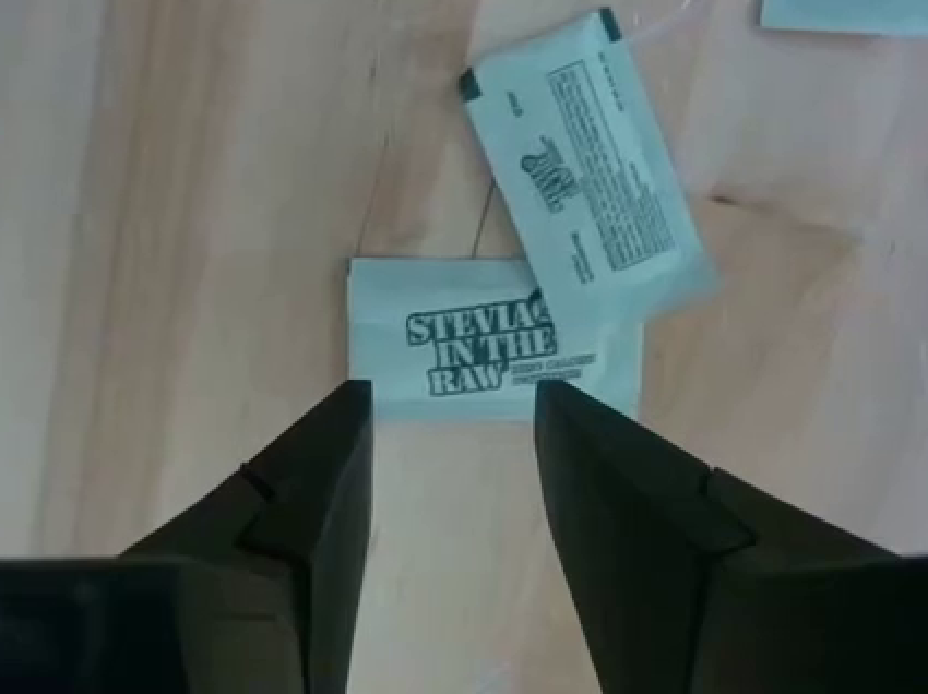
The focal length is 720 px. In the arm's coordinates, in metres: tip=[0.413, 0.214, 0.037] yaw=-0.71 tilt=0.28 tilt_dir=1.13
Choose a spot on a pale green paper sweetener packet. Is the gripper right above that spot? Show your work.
Pale green paper sweetener packet: at (560, 108)
Where the gripper would land: (464, 370)
Offset right in the image: about 0.018 m
Offset up in the image: about 0.055 m
Image right, in the arm's axes = (cos(yaw), sin(yaw)) = (cos(-0.71), sin(-0.71)) = (0.758, -0.652)
Image up, in the arm's axes = (-sin(yaw), cos(yaw)) = (0.652, 0.758)
Move = offset right * image right + offset up * image up = 0.018 * (0.758, -0.652) + 0.055 * (0.652, 0.758) = (0.050, 0.030) m
Goal = tip + move = (0.413, 0.214) + (0.050, 0.030) = (0.463, 0.244) m
Length of the move = sqrt(0.050^2 + 0.030^2) = 0.058 m
Lined up (within 0.02 m)? 0.058 >= 0.02, so no
